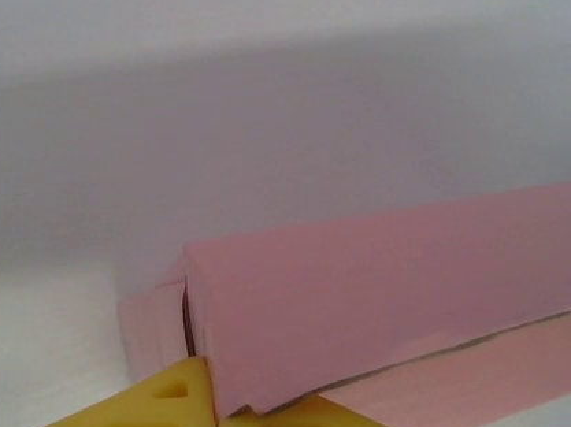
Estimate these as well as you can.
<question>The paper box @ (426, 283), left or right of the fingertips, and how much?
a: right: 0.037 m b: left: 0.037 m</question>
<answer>a</answer>
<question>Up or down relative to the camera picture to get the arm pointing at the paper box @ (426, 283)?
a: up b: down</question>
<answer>a</answer>
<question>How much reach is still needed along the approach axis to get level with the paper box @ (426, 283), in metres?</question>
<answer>0.014 m</answer>
